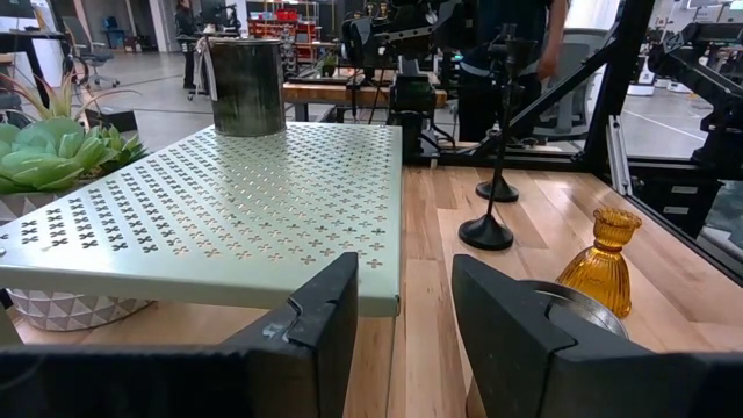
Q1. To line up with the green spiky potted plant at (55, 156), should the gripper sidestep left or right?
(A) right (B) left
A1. B

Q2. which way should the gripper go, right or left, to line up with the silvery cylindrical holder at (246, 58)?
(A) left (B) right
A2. A

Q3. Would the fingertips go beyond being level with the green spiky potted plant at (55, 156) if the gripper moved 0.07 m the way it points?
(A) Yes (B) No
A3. B

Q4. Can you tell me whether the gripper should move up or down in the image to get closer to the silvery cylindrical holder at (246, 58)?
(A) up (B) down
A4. A

